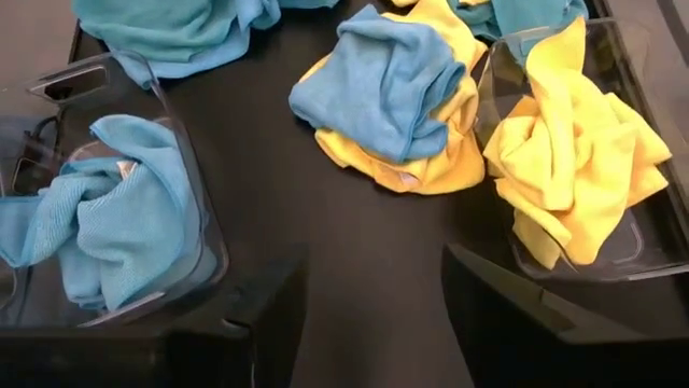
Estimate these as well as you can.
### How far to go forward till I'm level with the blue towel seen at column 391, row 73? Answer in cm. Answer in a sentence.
The forward offset of the blue towel seen at column 391, row 73 from the gripper's fingertips along the gripper's pointing direction is 34.9 centimetres.

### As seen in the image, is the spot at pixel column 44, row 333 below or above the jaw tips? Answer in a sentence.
The spot at pixel column 44, row 333 appears below the jaw tips in the image.

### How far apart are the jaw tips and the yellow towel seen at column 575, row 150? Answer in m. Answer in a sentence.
Distance from the claw tips to the yellow towel seen at column 575, row 150 is estimated at 0.293 metres.

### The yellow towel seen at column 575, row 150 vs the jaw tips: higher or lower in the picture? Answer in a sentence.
The yellow towel seen at column 575, row 150 is higher in the picture.

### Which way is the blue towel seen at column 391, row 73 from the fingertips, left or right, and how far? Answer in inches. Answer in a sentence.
The off-center distance of the blue towel seen at column 391, row 73 from the gripper centerline is 1.6 inches to the right.

